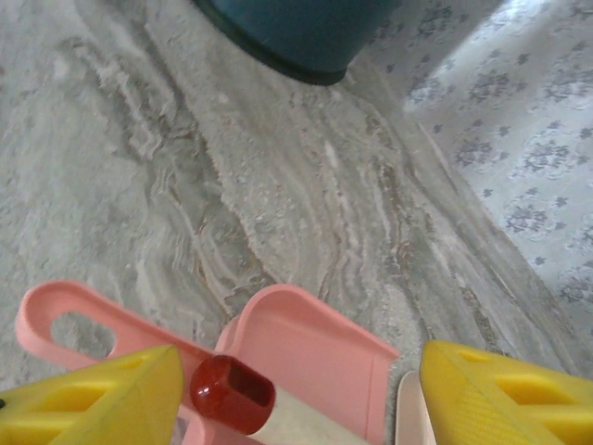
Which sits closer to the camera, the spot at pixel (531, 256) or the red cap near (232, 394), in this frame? The red cap near (232, 394)
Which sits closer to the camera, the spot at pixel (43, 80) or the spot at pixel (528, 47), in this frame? The spot at pixel (43, 80)
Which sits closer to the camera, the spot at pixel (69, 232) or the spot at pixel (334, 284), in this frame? The spot at pixel (69, 232)
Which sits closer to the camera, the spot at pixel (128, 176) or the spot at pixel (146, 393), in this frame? The spot at pixel (146, 393)
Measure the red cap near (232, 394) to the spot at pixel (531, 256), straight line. 50.7 cm
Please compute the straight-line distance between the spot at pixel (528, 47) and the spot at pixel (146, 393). 53.8 cm
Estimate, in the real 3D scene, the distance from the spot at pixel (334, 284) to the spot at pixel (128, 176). 15.7 cm
